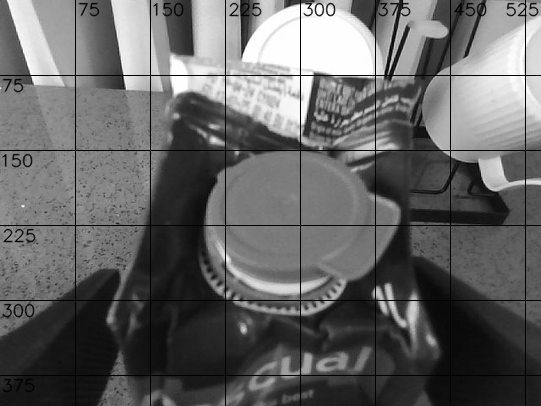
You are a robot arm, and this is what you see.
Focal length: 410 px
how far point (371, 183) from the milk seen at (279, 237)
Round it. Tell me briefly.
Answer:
That's roughly 3 cm.
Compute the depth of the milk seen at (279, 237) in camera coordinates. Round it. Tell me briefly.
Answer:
That's 7 cm.
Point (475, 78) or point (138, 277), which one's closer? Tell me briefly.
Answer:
Point (138, 277) sits closer.
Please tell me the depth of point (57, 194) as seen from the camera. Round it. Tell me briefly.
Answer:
Roughly 35 cm.
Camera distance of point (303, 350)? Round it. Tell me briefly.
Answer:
The camera is 8 cm from point (303, 350).
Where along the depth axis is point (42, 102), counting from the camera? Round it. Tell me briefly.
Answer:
Estimated at 45 cm.
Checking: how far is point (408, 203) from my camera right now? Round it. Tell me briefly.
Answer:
Estimated at 8 cm.
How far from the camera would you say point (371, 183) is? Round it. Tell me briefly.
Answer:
Maybe 9 cm.
